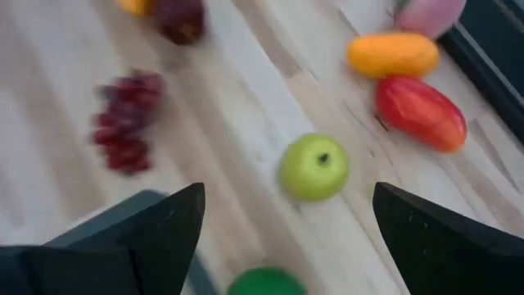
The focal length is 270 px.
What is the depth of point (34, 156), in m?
0.320
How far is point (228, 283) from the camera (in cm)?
29.7
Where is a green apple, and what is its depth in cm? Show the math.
Location: (313, 172)
Edges: (280, 167), (349, 167)
Apparent size = 349 − 280 = 69 px
Actual size ≈ 7.2 cm
Distance = focal length × actual size ÷ apparent size = 270 × 7.2 ÷ 69 = 28.2 cm
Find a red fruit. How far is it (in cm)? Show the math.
Location: (415, 109)
Edges: (378, 88), (466, 135)
Apparent size = √((466 − 378)² + (135 − 88)²) = 100 px
Actual size ≈ 11.1 cm
Distance = focal length × actual size ÷ apparent size = 270 × 11.1 ÷ 100 = 30.0 cm
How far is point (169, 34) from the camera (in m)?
0.326
